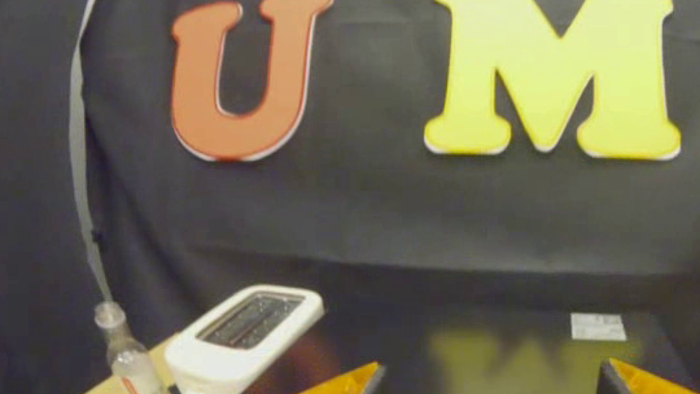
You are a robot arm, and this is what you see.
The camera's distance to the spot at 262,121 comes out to 61.3 centimetres.
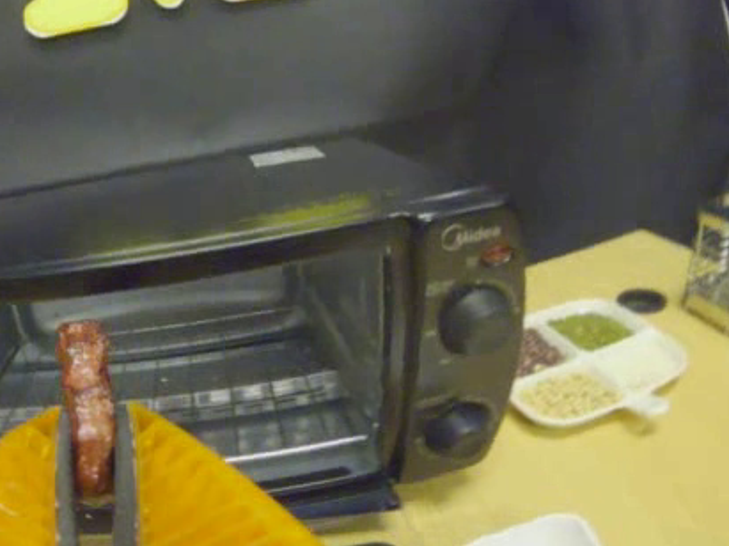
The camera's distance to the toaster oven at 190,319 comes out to 44.3 centimetres.
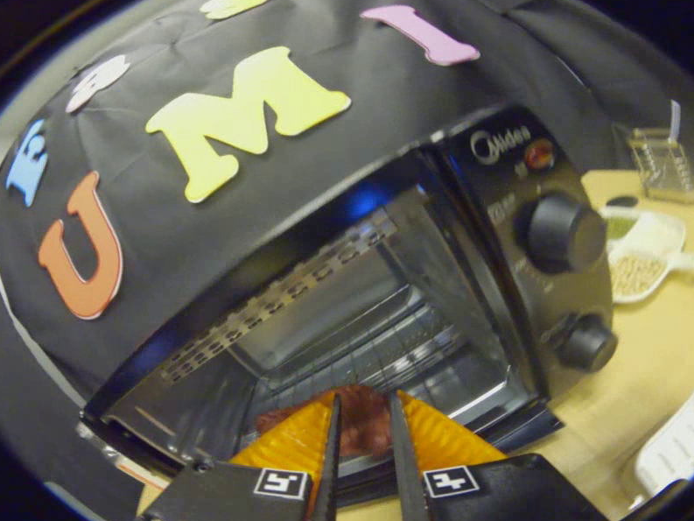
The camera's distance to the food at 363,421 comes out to 14.1 centimetres.
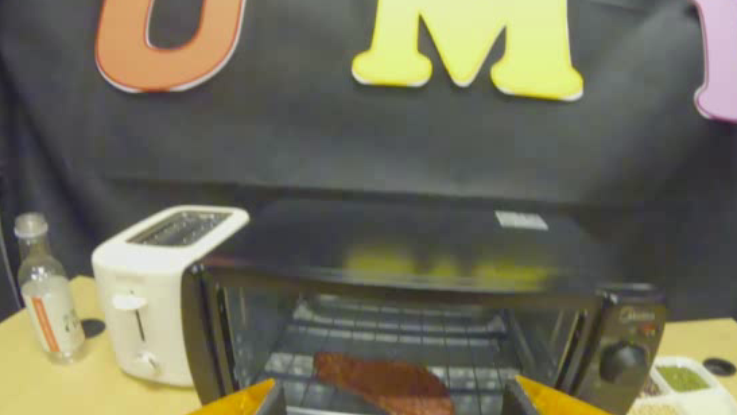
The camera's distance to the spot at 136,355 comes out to 37.5 centimetres.
